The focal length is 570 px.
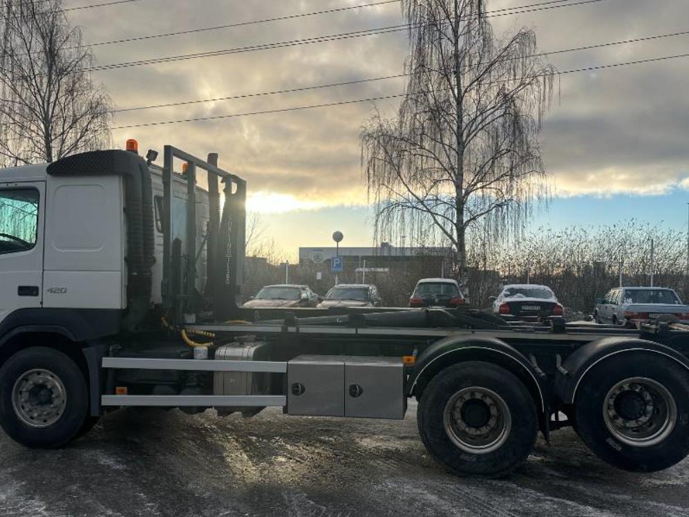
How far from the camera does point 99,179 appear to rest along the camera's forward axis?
5.75 metres

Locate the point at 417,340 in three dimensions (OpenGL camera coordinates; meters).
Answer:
(0.74, -0.83, -5.66)

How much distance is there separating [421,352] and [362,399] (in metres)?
0.79

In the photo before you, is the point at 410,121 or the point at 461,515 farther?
the point at 410,121

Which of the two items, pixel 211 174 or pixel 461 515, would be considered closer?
pixel 461 515

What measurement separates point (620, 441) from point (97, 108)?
21.7m

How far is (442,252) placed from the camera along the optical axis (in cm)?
2473

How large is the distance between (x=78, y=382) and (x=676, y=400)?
554 centimetres

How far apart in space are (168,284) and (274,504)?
8.89 feet

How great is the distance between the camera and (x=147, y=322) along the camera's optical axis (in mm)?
6095

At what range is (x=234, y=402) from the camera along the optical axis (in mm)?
5425

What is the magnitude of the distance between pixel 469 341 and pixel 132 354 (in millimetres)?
3314

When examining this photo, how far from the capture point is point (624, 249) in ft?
101

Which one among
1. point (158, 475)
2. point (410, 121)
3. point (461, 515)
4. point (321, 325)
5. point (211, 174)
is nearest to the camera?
point (461, 515)

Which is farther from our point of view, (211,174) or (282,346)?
(211,174)

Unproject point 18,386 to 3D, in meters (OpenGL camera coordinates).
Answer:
(-3.24, -1.27, -5.65)

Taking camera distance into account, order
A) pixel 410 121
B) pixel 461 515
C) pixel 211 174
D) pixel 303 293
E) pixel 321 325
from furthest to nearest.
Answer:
1. pixel 410 121
2. pixel 303 293
3. pixel 211 174
4. pixel 321 325
5. pixel 461 515

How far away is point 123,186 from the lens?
5.75 metres

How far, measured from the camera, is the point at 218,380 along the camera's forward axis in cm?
557

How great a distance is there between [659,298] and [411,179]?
28.4ft

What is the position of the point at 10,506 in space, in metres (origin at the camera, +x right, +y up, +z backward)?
(-2.50, -1.86, -4.23)

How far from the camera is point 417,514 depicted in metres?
4.08

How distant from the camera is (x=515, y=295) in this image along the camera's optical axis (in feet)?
57.4
